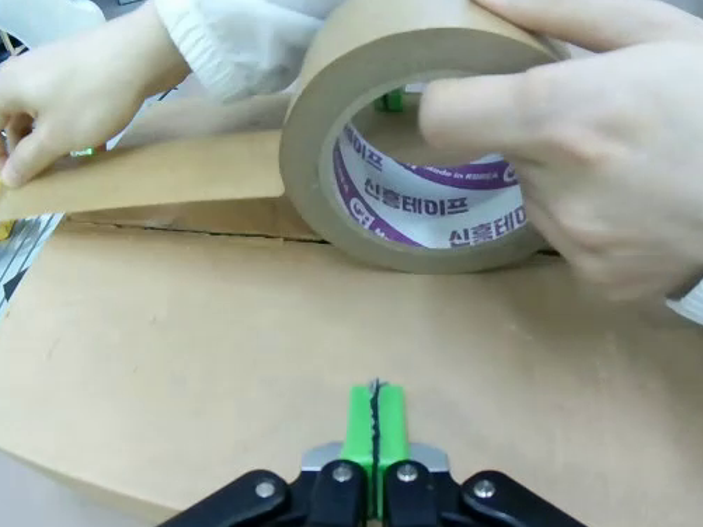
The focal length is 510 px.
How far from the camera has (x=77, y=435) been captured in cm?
16.7

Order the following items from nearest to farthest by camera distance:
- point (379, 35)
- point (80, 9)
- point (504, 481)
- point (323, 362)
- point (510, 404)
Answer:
1. point (504, 481)
2. point (379, 35)
3. point (510, 404)
4. point (323, 362)
5. point (80, 9)

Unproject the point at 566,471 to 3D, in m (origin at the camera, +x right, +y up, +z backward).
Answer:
(0.070, -0.067, -0.143)

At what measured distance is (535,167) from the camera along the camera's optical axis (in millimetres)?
127

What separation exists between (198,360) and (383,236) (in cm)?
8.7

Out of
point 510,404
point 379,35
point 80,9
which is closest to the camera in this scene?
point 379,35

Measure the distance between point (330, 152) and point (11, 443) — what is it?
0.567 feet

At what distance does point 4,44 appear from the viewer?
2.318 metres

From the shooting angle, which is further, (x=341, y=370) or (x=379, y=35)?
(x=341, y=370)

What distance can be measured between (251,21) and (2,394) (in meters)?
0.193

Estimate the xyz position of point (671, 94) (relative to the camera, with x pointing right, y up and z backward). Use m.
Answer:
(0.076, 0.040, -0.097)

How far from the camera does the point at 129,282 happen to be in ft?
0.706

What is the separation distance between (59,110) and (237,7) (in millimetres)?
101

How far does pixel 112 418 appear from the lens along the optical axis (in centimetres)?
17.1

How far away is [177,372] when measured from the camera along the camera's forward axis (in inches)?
7.21

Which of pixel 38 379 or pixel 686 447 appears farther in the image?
pixel 38 379

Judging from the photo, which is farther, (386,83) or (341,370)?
(341,370)

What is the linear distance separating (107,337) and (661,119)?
21.3 cm

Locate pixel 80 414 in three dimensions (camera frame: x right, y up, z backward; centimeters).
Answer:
(-10.7, -5.9, -17.2)

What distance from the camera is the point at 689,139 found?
0.318ft

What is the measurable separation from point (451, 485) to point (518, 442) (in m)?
0.060

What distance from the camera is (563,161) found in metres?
0.115

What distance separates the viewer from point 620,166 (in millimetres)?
106
